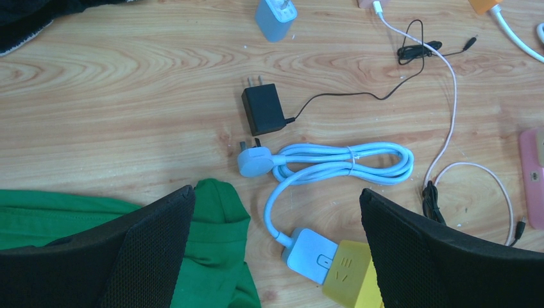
Relative to the gripper, is the green cloth located at <193, 257> on the left? Reply YES or NO.

YES

